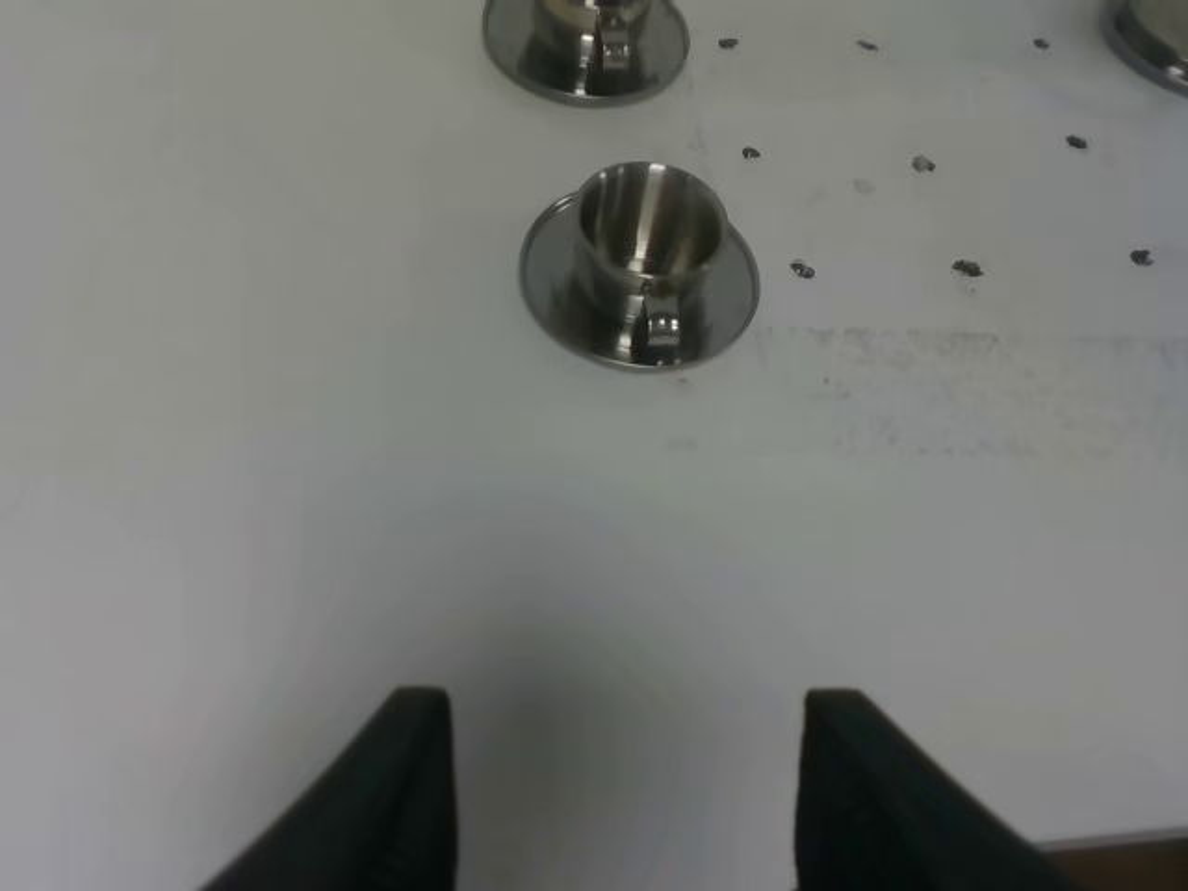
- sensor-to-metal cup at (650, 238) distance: 435 mm.
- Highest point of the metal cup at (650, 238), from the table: 40 mm.
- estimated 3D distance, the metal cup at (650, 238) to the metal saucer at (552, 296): 44 mm.
